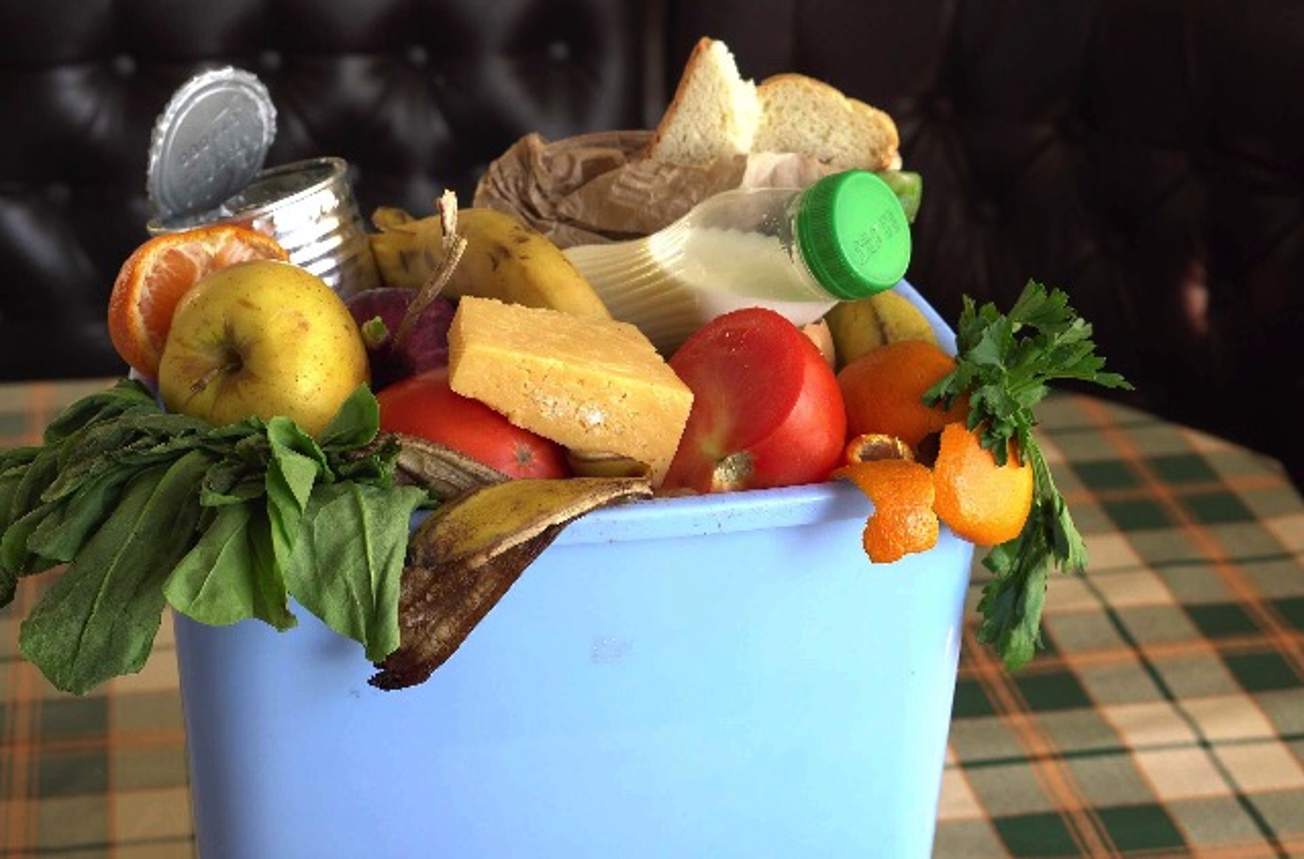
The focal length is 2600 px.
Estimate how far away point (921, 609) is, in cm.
91.8
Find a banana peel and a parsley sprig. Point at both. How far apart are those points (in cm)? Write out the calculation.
Banana peel: pixel (482, 562), depth ≈ 84.0 cm
Parsley sprig: pixel (1007, 419), depth ≈ 90.7 cm
Gap in the image plane ≈ 18.4 cm
Depth gap = 90.7 - 84.0 = 6.7 cm
Distance = √(gap in the image plane² + depth gap²) = √(18.4² + 6.7²) = 19.6 cm
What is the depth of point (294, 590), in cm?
84.9
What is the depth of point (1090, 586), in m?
1.263
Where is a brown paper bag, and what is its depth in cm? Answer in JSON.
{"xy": [617, 184], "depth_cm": 110.4}
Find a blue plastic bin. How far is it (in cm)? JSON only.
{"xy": [611, 702], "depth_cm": 89.8}
